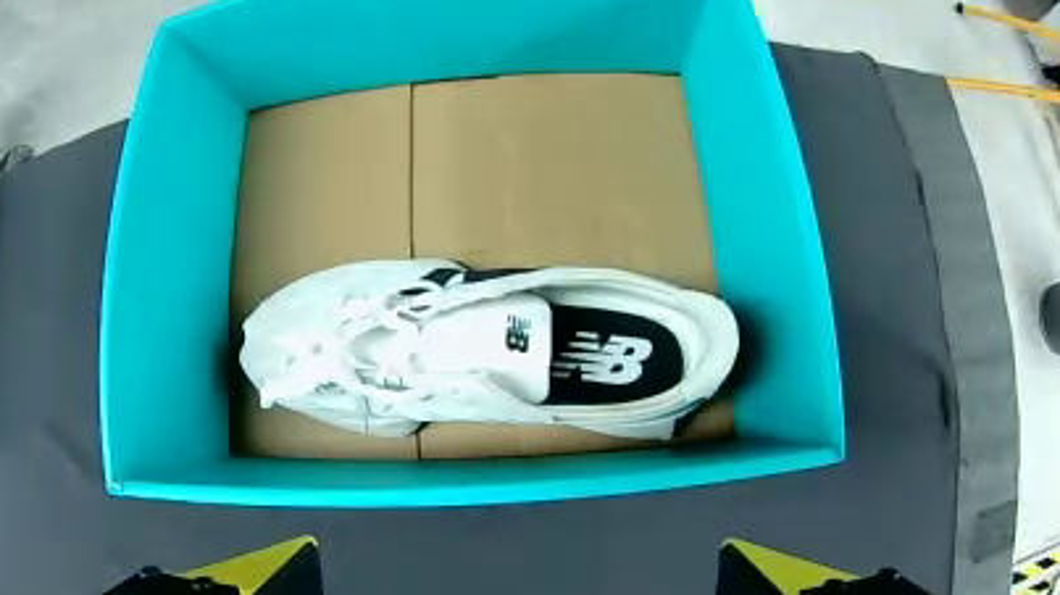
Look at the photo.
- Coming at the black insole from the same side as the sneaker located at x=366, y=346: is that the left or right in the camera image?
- Left
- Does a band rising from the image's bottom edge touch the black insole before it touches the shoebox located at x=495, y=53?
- Yes
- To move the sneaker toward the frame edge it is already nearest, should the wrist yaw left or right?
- Right
